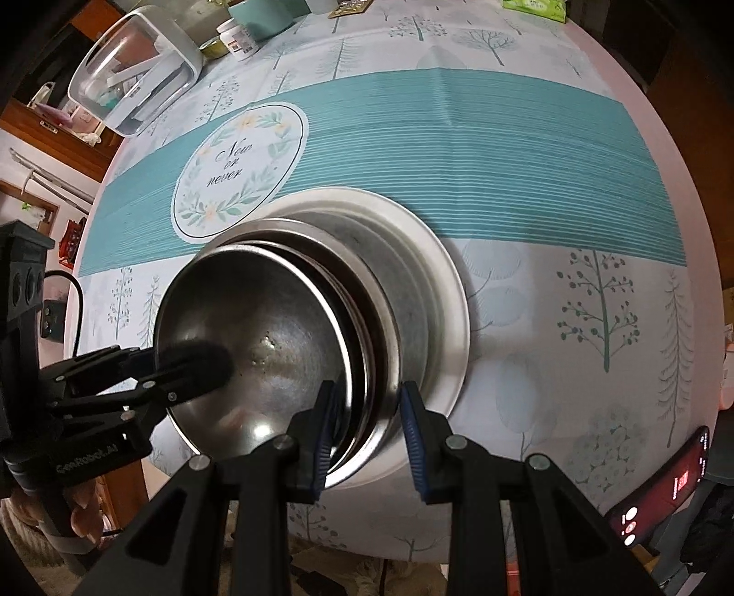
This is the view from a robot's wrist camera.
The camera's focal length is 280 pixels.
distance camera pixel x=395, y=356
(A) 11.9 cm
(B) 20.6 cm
A
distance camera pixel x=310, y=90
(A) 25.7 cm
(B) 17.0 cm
A
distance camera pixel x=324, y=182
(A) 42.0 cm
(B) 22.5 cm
B
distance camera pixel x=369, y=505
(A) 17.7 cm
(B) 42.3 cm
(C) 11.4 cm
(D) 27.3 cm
A
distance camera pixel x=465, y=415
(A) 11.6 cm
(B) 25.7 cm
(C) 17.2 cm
C
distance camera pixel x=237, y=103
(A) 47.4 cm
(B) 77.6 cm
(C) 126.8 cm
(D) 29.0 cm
D
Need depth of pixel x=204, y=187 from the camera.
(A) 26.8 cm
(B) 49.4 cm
A
